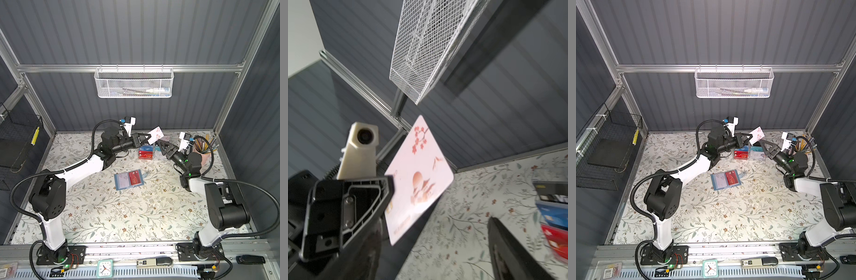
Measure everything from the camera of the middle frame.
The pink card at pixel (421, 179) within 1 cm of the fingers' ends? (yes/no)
No
